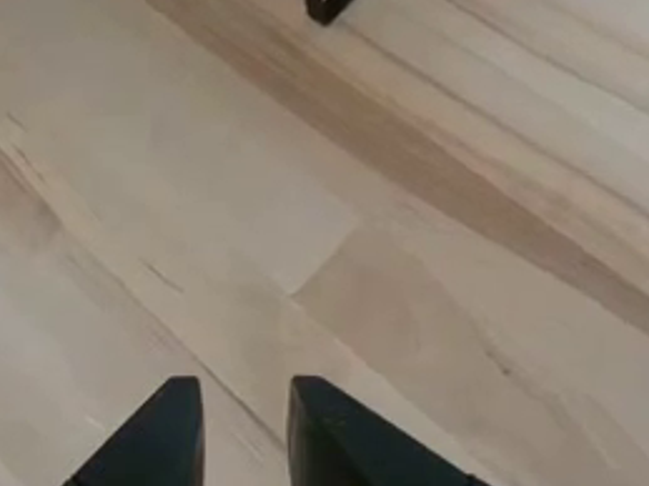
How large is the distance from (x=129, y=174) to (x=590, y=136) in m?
0.205

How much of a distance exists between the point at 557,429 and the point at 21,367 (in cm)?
22.6

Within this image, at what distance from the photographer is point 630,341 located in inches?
13.33

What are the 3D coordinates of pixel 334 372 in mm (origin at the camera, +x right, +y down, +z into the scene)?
(3, 54, 342)

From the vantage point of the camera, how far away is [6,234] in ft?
1.240

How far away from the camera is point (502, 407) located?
1.092 feet

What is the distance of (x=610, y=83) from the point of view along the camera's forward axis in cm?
38.1

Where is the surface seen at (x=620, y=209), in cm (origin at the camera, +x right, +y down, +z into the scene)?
(11.8, -1.3, 35.9)

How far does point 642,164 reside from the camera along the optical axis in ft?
1.200

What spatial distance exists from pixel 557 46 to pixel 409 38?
0.212ft

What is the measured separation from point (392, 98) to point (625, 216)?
11.0 centimetres

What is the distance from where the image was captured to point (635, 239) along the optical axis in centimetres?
35.4

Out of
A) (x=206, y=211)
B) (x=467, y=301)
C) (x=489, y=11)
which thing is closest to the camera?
(x=467, y=301)

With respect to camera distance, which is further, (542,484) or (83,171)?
(83,171)

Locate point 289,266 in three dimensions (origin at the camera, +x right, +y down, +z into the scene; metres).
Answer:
(-0.017, 0.011, 0.361)

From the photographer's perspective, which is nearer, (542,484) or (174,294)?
(542,484)

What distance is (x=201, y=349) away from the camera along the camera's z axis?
0.350 meters

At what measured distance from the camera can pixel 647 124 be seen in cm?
37.2

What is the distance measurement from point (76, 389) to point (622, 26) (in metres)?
0.290

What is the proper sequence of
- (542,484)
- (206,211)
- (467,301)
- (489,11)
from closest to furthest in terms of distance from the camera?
(542,484) → (467,301) → (206,211) → (489,11)

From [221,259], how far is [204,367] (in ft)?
0.163

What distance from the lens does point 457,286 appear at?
352 mm

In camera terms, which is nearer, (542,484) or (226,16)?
(542,484)
